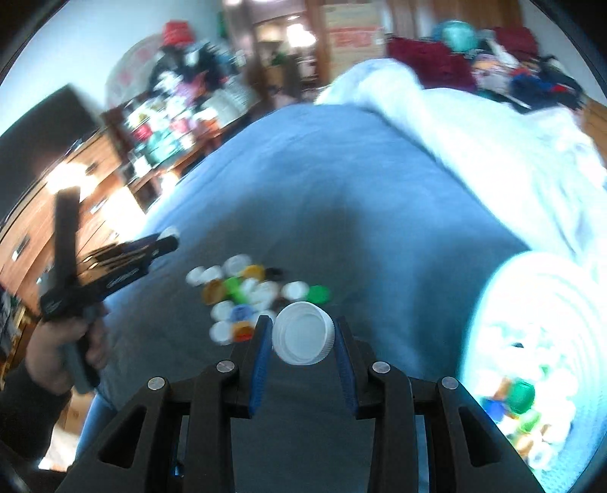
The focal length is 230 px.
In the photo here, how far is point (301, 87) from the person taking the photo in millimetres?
3075

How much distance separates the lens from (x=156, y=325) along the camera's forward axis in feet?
1.013

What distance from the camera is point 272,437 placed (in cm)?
20.0

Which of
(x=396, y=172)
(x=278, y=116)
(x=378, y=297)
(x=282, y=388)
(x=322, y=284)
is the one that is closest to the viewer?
(x=282, y=388)

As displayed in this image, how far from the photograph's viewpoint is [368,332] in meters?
0.265

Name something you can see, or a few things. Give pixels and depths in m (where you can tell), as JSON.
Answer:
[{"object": "wider white cap", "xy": [303, 337], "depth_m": 0.111}, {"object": "pale duvet", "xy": [474, 132], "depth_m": 0.473}, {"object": "light blue perforated basket", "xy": [531, 303]}]

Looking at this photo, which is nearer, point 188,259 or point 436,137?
point 188,259

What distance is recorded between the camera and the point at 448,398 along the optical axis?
0.056 metres

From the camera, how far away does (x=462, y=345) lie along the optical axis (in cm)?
23.2

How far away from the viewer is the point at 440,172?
495mm

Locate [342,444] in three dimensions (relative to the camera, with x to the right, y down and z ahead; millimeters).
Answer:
(45, 190, 186)

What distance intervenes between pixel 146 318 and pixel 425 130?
786 millimetres

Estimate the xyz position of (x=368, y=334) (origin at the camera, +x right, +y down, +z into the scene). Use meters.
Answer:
(0.084, 0.087, 0.264)

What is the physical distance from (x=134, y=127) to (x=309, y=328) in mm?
1575

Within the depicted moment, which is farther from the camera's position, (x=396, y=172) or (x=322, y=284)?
(x=396, y=172)

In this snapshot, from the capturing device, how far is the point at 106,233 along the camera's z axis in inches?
33.29

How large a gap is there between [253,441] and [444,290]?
31.7 cm

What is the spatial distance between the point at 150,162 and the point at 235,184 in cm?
98.2
